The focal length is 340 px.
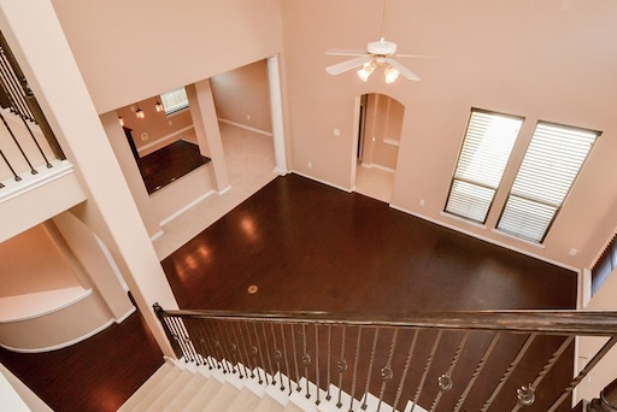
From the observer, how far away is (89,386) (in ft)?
15.4

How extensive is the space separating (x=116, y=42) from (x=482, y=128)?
18.7 ft

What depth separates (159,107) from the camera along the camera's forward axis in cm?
968

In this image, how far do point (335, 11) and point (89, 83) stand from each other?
4.20 metres

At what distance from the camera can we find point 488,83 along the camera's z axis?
17.2 ft

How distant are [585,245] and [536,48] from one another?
3.30 metres

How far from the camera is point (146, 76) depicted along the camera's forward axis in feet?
16.8

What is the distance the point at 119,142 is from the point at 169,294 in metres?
2.87

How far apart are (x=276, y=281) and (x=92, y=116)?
389 centimetres

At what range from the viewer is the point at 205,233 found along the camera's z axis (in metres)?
7.13

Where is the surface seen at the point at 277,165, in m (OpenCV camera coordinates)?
(-0.80, -1.07, 8.99)

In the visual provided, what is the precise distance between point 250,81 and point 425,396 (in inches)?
393

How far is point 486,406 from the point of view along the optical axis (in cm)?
155

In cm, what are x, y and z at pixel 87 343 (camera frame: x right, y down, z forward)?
(-333, 208, 520)

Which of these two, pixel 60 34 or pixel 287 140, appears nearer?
pixel 60 34

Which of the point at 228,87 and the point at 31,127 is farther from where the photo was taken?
the point at 228,87

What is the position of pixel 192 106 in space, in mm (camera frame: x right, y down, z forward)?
(-2400, -2065, 7100)

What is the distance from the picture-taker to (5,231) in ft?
9.24

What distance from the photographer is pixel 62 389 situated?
15.3ft

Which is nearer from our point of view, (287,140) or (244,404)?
(244,404)

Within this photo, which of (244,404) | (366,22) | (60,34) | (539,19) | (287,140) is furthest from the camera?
(287,140)

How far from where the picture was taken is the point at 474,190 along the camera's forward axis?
6303mm

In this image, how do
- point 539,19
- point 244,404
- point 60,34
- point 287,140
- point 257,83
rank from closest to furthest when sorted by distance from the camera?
point 60,34 → point 244,404 → point 539,19 → point 287,140 → point 257,83
